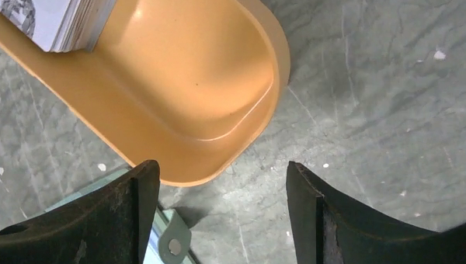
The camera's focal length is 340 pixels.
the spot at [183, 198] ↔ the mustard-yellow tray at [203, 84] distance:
8.6 cm.
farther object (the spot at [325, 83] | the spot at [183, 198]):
The spot at [183, 198].
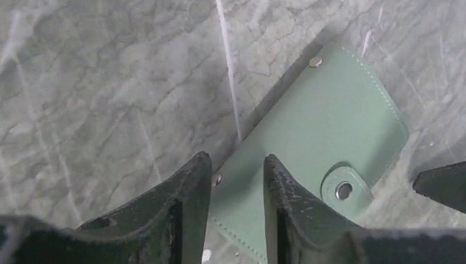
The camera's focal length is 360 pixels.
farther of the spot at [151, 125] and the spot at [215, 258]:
The spot at [215, 258].
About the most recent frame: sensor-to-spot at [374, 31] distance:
18.8 cm.
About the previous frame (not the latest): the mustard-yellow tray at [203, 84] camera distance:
19.6 cm.
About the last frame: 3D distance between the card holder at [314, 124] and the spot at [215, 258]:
8.2 cm.
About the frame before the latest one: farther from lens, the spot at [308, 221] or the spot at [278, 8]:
The spot at [278, 8].
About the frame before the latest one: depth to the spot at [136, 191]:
11.8 cm.
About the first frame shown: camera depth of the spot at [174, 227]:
23.6 cm.
